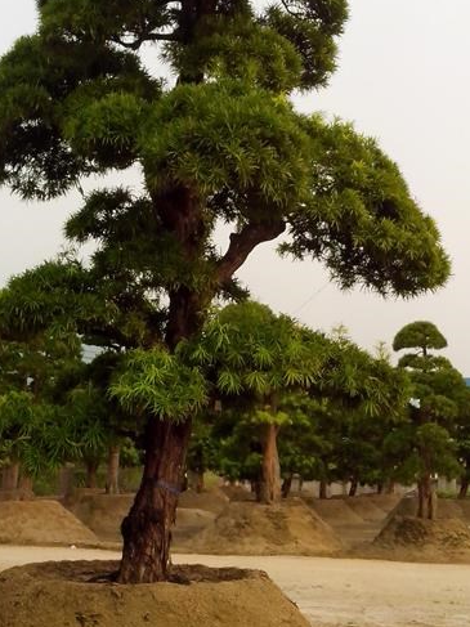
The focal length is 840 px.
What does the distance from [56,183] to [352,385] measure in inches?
108

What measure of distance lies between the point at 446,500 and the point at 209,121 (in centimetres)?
2381

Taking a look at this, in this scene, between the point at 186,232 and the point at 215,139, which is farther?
the point at 186,232

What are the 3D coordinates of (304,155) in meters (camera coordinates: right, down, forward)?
(0.41, -0.94, 4.94)

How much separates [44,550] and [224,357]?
13.0m

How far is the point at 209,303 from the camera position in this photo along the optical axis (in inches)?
219

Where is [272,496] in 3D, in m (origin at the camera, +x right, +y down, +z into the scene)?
(0.82, 3.99, 18.75)

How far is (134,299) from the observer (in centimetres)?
541

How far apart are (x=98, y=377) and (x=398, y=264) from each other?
7.11 feet

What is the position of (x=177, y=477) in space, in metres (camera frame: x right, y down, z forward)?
(-0.36, 1.02, 5.34)

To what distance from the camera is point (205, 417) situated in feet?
18.7

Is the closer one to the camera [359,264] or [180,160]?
[180,160]

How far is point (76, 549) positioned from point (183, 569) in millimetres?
11776

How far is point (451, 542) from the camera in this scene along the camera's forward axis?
17.2m

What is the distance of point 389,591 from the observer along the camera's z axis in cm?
1130

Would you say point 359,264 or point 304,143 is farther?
point 359,264

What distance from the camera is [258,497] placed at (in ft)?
64.5

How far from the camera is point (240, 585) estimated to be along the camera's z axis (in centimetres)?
513

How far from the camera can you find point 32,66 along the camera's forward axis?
5851 mm

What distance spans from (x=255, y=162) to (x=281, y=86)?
1.19 m

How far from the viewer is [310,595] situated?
35.3 ft
